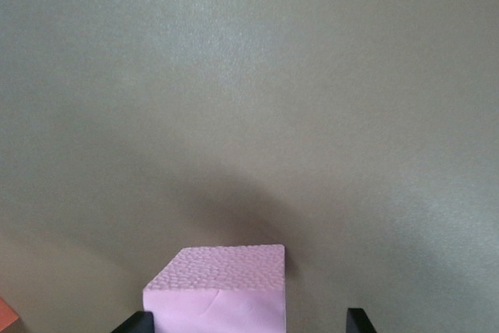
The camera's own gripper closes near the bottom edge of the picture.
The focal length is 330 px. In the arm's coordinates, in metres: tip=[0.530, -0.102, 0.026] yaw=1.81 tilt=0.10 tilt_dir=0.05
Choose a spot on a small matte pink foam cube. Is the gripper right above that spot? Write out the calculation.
Small matte pink foam cube: at (216, 300)
Spot straight below the gripper: (250, 324)
Gap right in the picture: about -0.011 m
Gap up in the picture: about 0.026 m
Picture right, in the arm's axes = (cos(yaw), sin(yaw)) = (cos(1.81), sin(1.81)) = (-0.237, 0.972)
Picture up, in the arm's axes = (-sin(yaw), cos(yaw)) = (-0.972, -0.237)
Move = gap right * picture right + gap up * picture up = -0.011 * (-0.237, 0.972) + 0.026 * (-0.972, -0.237) = (-0.023, -0.017) m
Target = tip + move = (0.530, -0.102) + (-0.023, -0.017) = (0.507, -0.119) m
Length of the move = sqrt((-0.023)^2 + (-0.017)^2) = 0.029 m
Lined up (within 0.02 m)? 0.029 >= 0.02, so no
